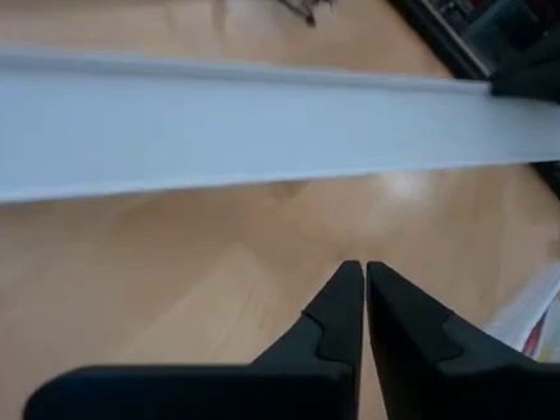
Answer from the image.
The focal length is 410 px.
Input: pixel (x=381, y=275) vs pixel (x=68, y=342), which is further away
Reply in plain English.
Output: Pixel (x=68, y=342) is further.
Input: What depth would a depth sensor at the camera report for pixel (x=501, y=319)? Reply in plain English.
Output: Approximately 303 millimeters.
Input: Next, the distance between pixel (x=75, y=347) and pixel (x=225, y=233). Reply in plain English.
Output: 82 millimeters
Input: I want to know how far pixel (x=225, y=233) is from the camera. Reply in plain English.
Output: Approximately 210 millimeters.
